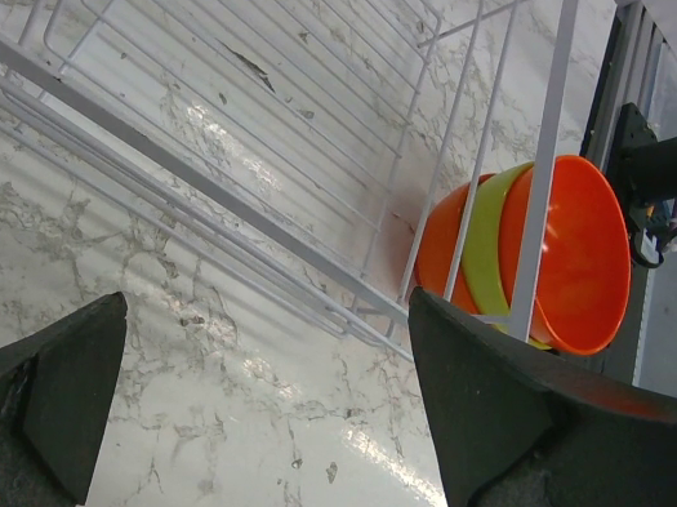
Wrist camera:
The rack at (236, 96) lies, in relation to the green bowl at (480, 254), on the left side of it in the image.
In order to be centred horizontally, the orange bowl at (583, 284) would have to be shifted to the left.
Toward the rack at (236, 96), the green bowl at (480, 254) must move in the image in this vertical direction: up.
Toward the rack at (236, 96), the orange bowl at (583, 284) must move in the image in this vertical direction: up.
